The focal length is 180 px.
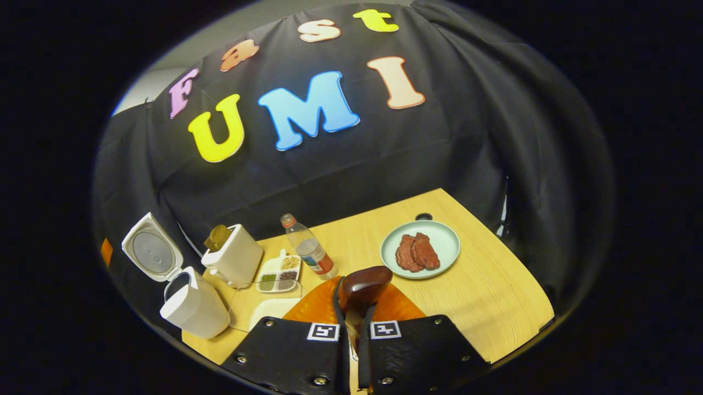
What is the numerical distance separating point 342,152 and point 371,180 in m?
0.172

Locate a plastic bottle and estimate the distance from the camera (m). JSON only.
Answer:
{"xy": [311, 252], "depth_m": 0.368}

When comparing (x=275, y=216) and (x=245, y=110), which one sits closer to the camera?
(x=245, y=110)

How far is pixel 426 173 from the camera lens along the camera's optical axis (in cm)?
69.0

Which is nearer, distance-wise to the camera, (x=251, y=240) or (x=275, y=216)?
(x=251, y=240)

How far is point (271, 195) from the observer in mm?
704

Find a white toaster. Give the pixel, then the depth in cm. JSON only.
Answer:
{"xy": [233, 260], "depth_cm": 41.8}

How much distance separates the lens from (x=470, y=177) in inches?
25.38

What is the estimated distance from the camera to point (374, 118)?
1.970ft

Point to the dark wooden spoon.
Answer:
(365,282)

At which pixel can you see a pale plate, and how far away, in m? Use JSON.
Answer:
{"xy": [440, 241], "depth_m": 0.388}

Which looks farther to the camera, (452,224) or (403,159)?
(403,159)

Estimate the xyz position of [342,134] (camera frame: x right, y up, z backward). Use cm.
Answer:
(-3.8, 28.4, -62.4)

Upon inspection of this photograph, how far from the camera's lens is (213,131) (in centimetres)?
54.0

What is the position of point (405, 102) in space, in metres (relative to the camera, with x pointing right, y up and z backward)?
(0.204, 0.434, -0.571)

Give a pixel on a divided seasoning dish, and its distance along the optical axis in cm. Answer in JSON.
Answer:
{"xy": [279, 273], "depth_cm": 46.3}

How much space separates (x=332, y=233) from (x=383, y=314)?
21.17 inches

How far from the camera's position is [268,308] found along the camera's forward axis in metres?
0.349

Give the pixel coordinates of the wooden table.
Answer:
(494, 308)

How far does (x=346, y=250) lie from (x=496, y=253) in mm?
413

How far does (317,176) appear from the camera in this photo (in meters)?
0.689

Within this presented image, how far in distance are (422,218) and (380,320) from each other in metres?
0.469

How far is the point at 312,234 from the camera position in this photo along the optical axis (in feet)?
1.248
